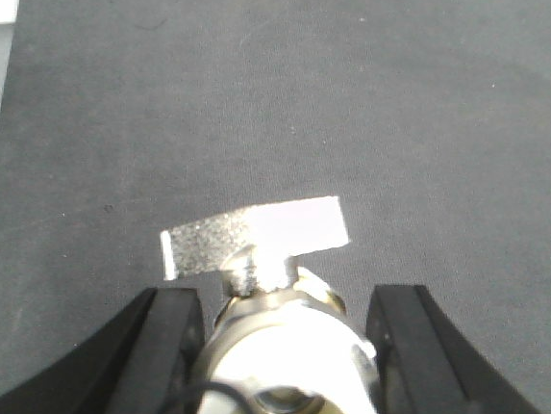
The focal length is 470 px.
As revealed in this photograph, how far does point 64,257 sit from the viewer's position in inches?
18.03

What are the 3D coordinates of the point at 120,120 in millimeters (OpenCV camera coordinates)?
(-170, -94, 518)

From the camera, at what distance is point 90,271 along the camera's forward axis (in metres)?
0.452

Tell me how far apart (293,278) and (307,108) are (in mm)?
427

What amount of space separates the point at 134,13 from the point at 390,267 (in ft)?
1.408

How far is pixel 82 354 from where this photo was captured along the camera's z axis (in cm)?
8.8

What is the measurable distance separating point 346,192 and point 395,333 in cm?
39.0

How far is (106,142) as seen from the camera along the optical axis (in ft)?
1.665

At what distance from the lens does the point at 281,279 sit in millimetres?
110

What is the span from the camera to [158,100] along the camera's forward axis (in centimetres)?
52.8

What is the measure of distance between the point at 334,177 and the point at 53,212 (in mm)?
283

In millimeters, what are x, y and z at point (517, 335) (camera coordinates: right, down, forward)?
(209, 111, 420)

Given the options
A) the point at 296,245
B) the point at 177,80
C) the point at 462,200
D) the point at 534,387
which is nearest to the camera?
the point at 296,245

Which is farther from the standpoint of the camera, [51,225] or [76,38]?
[76,38]

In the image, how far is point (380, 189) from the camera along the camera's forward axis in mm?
478

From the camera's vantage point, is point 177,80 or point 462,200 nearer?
point 462,200

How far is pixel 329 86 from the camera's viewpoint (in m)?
0.529

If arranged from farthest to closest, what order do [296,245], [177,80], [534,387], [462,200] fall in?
[177,80]
[462,200]
[534,387]
[296,245]

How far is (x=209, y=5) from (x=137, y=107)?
167mm

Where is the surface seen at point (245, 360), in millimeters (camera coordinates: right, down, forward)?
(-6, 29, 92)

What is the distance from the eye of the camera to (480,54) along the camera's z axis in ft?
1.776

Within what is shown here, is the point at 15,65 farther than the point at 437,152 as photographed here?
Yes

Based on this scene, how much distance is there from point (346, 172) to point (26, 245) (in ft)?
1.054
